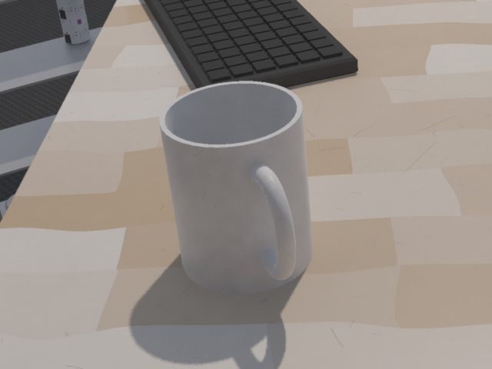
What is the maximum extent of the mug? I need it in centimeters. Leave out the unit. 12.4
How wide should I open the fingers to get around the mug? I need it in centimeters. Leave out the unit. 7.7
